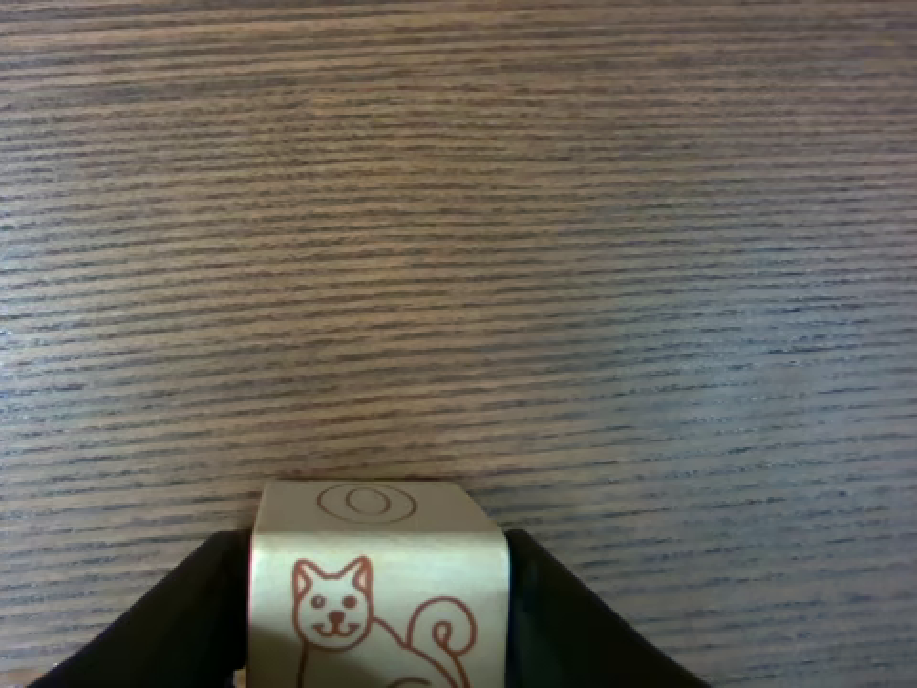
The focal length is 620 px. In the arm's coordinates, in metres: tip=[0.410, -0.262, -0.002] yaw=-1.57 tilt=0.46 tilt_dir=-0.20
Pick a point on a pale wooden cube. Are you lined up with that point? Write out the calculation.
Pale wooden cube: at (381, 560)
Spot straight below the gripper: (372, 564)
Gap right in the picture ≈ -0.002 m
Gap up in the picture ≈ 0.008 m
Picture right, in the arm's axes = (cos(yaw), sin(yaw)) = (cos(-1.57), sin(-1.57)) = (0.001, -1.000)
Picture up, in the arm's axes = (-sin(yaw), cos(yaw)) = (1.000, 0.001)
Move = gap right * picture right + gap up * picture up = -0.002 * (0.001, -1.000) + 0.008 * (1.000, 0.001) = (0.008, 0.002) m
Target = tip + move = (0.410, -0.262) + (0.008, 0.002) = (0.418, -0.260) m
Distance to move = sqrt(0.008^2 + 0.002^2) = 0.008 m
Lined up (within 0.02 m)? 0.008 < 0.02, so yes
